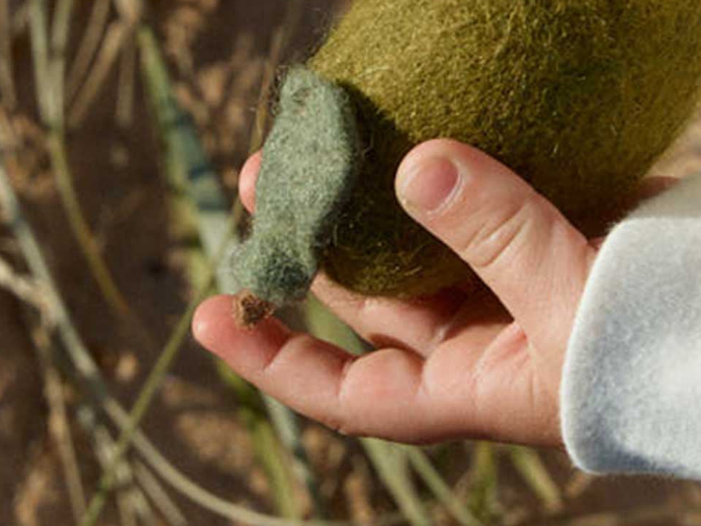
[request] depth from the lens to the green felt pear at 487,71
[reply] 44.9 cm
